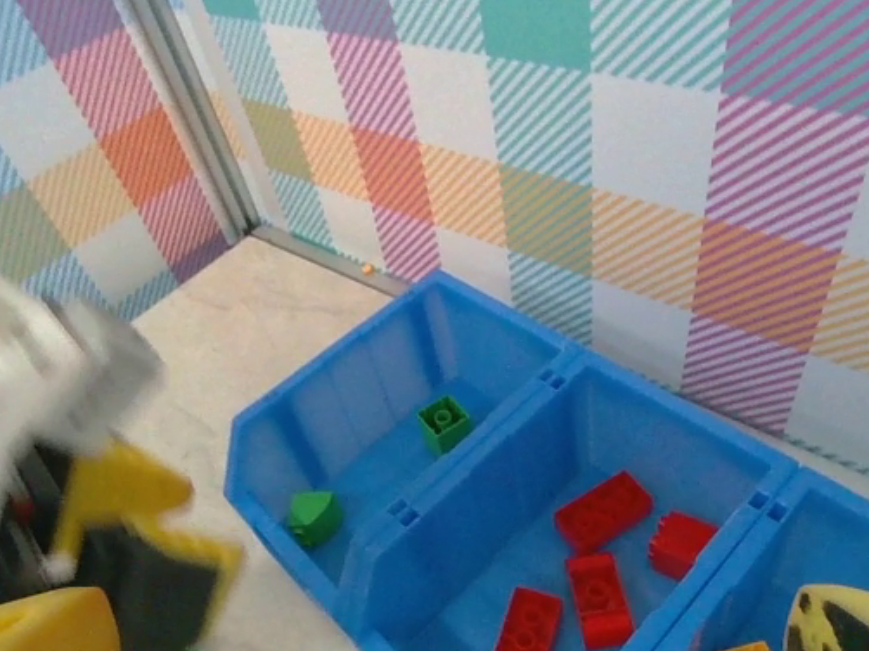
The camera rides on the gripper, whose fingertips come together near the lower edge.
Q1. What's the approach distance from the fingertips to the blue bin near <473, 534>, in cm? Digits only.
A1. 29.2

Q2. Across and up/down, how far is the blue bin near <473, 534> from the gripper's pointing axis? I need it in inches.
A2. right by 0.8 and down by 9.0

